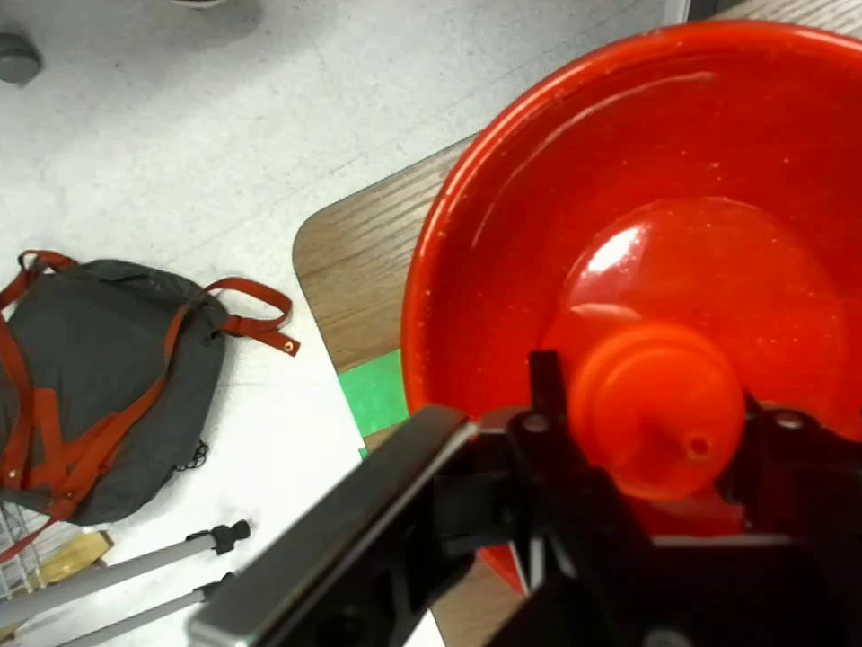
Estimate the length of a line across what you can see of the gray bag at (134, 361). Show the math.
Real size ≈ 39.4 cm
Endpoints: (83, 526), (162, 271)
Apparent size = √((162 − 83)² + (526 − 271)²) = 267 px
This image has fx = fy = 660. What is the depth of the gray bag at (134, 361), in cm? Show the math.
Depth = focal length × real size ÷ apparent size = 660 × 39.4 ÷ 267 = 97.4 cm
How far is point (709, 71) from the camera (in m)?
0.169
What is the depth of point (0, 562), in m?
0.961
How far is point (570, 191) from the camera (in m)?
0.203
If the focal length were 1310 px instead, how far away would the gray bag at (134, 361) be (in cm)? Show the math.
Depth = focal length × real size ÷ apparent size = 1310 × 39.4 ÷ 267 = 193.3 cm
